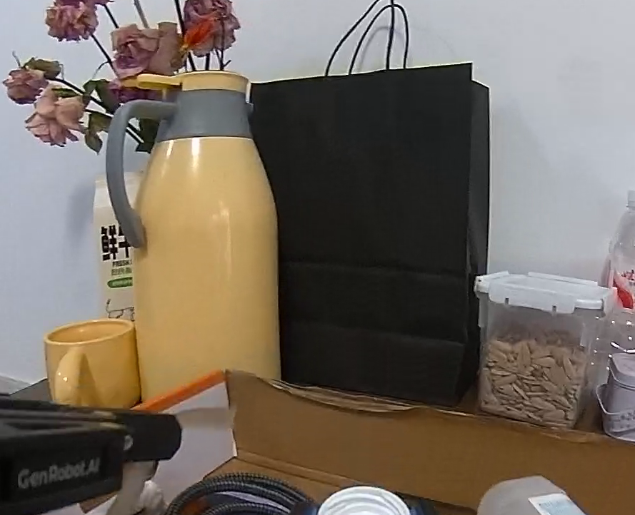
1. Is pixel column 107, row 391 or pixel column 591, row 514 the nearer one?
Pixel column 591, row 514.
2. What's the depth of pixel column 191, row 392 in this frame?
Roughly 13.2 in.
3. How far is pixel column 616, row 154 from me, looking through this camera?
Roughly 19.6 in.
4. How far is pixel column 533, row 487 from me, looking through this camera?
Roughly 8.2 in.
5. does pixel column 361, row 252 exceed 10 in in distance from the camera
Yes.
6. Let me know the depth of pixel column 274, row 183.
Roughly 22.4 in.
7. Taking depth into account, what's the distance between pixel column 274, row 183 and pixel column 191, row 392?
Roughly 11.4 in.
